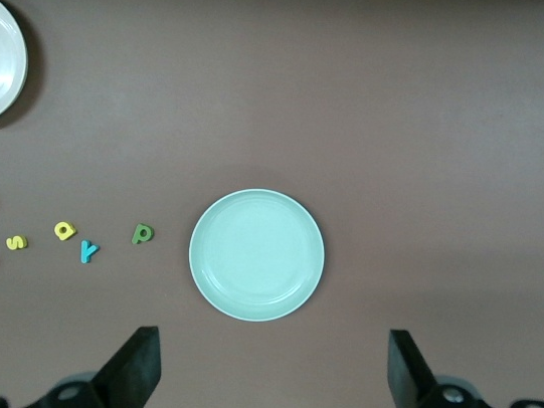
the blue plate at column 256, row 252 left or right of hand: left
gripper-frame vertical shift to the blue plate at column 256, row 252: down: 3 inches
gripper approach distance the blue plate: 17 inches
